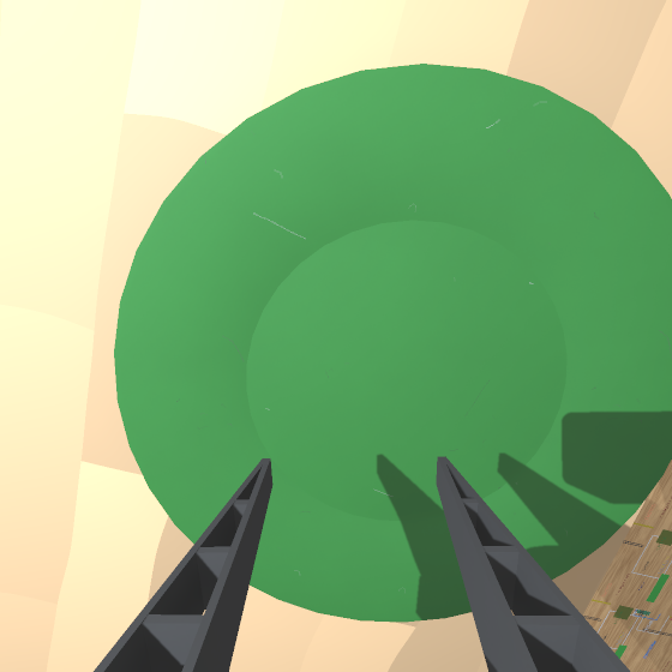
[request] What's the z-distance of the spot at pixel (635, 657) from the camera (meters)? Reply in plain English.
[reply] Maybe 1.169 m.
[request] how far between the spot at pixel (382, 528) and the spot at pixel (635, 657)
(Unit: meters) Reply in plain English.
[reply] It's about 1.457 m.
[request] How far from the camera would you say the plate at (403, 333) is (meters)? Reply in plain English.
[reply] It's 0.200 m away.
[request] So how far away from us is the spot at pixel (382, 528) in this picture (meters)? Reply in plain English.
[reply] The camera is 0.228 m from the spot at pixel (382, 528).
